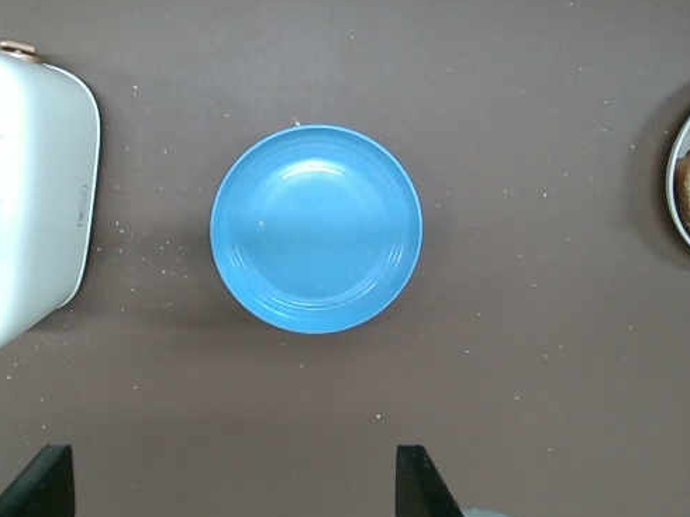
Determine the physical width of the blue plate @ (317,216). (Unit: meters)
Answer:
Just about 0.198 m.
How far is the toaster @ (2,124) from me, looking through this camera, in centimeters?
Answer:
That's 35.7 cm.
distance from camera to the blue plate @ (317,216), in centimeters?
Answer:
About 52.5 cm.
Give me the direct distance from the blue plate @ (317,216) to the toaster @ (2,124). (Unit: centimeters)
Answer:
Around 28.2 cm, point to point.
